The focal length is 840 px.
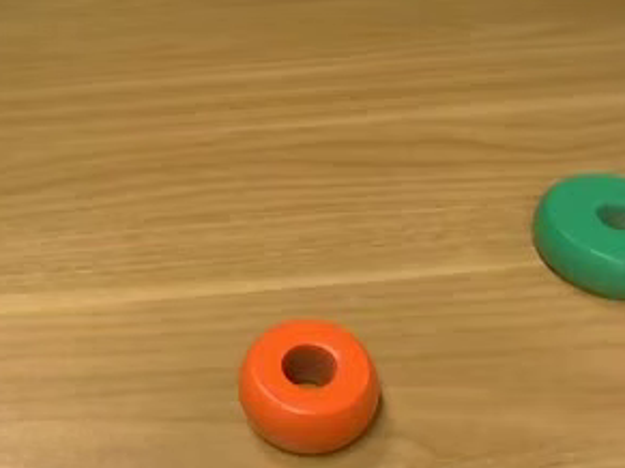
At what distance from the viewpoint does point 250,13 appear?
0.492 metres

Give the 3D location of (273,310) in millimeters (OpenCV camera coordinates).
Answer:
(-15, 27, 311)

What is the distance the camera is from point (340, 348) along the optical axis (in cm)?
27.3

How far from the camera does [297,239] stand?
0.341m

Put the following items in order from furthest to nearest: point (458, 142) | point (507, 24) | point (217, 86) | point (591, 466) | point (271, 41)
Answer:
point (507, 24) > point (271, 41) > point (217, 86) > point (458, 142) > point (591, 466)

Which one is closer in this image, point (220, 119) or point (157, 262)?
point (157, 262)

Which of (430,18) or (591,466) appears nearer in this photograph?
(591,466)

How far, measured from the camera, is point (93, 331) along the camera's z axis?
0.297 m

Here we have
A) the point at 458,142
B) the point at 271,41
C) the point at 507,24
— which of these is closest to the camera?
the point at 458,142

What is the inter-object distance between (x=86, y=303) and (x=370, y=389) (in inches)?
4.32

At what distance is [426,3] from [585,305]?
256mm

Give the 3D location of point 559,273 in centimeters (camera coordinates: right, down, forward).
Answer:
(9.3, 1.4, 33.3)

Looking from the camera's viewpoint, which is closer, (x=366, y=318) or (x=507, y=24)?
(x=366, y=318)

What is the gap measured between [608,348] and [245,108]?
0.651 feet

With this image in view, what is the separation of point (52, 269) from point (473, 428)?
0.162 m

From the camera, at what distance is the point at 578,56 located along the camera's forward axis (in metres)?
0.471

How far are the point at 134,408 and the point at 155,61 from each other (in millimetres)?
227

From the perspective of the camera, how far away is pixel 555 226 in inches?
12.89

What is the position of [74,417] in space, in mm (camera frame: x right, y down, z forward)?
(-76, 58, 269)

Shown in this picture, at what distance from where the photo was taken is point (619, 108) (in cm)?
43.0

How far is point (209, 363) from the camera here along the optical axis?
0.952 ft

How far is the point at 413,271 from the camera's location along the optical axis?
1.086 feet

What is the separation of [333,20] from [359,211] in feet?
0.581
